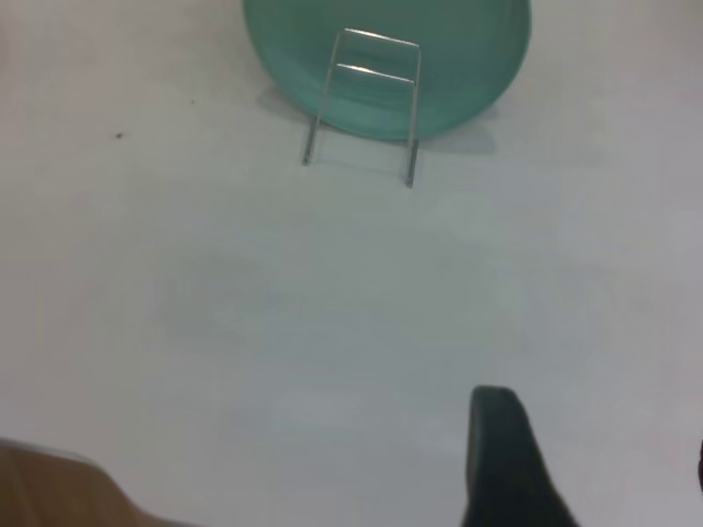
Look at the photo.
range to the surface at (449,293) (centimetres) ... 49
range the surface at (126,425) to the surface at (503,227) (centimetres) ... 31
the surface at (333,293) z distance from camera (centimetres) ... 48
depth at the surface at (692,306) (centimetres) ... 50
